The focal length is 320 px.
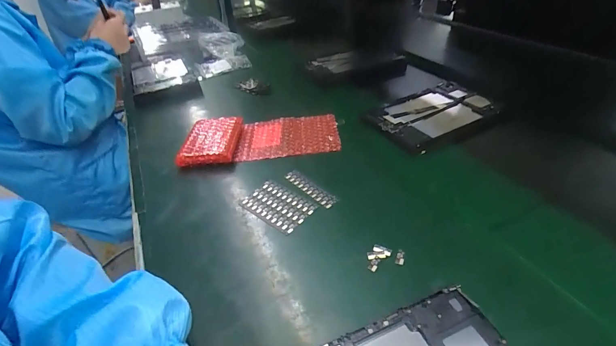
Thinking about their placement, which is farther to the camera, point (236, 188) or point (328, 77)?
point (328, 77)

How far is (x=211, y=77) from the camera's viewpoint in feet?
2.976

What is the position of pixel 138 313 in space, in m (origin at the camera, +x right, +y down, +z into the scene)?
(-0.141, 0.118, 0.269)

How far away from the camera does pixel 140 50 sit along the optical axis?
979 mm

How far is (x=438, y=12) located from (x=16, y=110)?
4.620 ft

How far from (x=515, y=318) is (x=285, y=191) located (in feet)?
1.004

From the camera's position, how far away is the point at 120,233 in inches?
34.09

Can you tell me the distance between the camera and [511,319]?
318 millimetres

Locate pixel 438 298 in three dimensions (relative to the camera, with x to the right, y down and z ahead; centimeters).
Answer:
(12.1, 11.7, 29.9)

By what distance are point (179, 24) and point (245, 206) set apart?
0.986 m

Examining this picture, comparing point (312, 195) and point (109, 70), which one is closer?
point (312, 195)

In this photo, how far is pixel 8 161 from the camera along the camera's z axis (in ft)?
2.277

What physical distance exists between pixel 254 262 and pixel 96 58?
25.32 inches

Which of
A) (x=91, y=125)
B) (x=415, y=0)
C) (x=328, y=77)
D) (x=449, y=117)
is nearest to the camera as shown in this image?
(x=449, y=117)

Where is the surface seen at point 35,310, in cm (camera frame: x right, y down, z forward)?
(-22.7, 11.5, 26.9)

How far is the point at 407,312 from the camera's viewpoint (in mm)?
292

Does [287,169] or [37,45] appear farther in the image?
[37,45]

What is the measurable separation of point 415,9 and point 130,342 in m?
1.510

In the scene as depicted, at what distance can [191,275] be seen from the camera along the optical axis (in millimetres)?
379

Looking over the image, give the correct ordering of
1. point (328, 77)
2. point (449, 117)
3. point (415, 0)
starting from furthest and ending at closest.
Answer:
point (415, 0) → point (328, 77) → point (449, 117)

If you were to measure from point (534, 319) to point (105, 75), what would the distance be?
2.874 feet

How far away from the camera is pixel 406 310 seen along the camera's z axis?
29.4 centimetres

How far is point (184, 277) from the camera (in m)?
0.378
